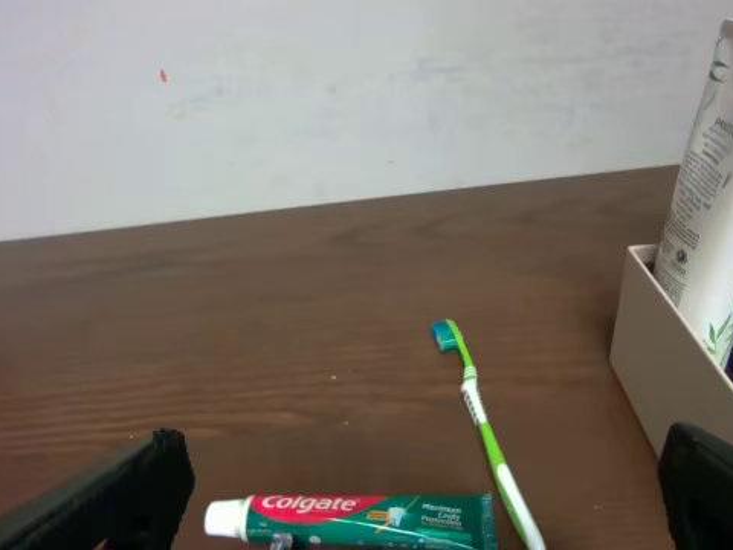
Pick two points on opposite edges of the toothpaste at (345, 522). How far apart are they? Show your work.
Actual span: about 14.8 cm
Endpoints: (205, 522), (492, 522)
Span in the image = 492 - 205 = 287 px
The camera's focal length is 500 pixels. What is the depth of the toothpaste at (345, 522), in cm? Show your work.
Depth = focal length * actual span / span in the image = 500 * 14.8 / 287 = 25.8 cm
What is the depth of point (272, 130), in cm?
56.9
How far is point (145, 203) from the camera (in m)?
0.599
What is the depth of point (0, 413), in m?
0.355
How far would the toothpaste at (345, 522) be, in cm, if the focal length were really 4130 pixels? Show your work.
Depth = focal length * actual span / span in the image = 4130 * 14.8 / 287 = 213.0 cm
